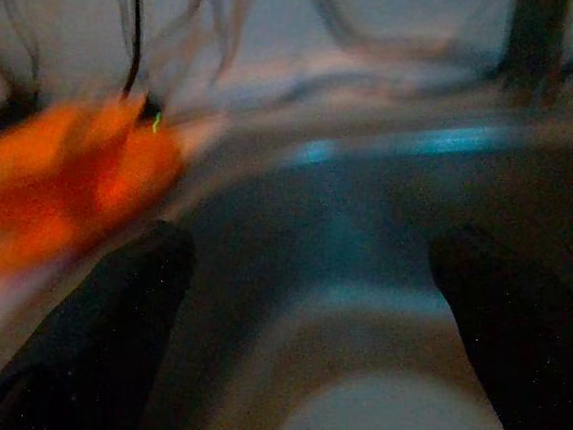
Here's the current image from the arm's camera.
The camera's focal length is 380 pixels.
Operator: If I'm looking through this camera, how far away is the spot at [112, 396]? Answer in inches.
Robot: 2.4 inches from the camera.
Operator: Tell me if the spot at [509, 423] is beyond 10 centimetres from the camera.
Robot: nope
